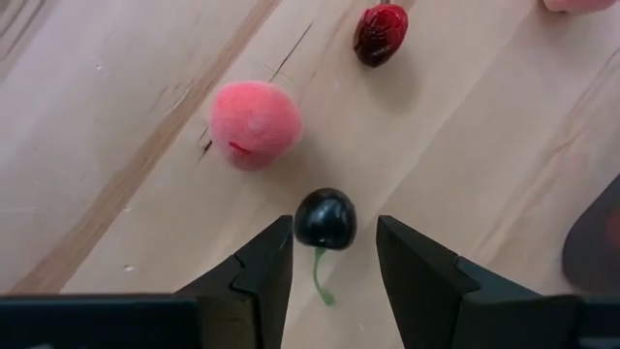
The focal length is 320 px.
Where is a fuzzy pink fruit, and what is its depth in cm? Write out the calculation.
Location: (254, 123)
Edges: (222, 87), (280, 155)
Size in the image = sqrt((280 - 222)**2 + (155 - 87)**2) = 89 px
Physical size ~ 3.1 cm
Distance from the camera = focal length * physical size / size in the image = 320 * 3.1 / 89 = 11.1 cm
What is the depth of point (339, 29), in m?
0.131
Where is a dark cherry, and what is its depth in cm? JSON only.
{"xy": [325, 218], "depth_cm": 12.0}
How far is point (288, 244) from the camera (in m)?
0.088
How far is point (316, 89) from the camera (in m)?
0.132
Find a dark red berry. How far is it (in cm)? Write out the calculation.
Location: (381, 33)
Edges: (359, 23), (400, 44)
Size in the image = sqrt((400 - 359)**2 + (44 - 23)**2) = 46 px
Physical size ~ 1.8 cm
Distance from the camera = focal length * physical size / size in the image = 320 * 1.8 / 46 = 12.5 cm
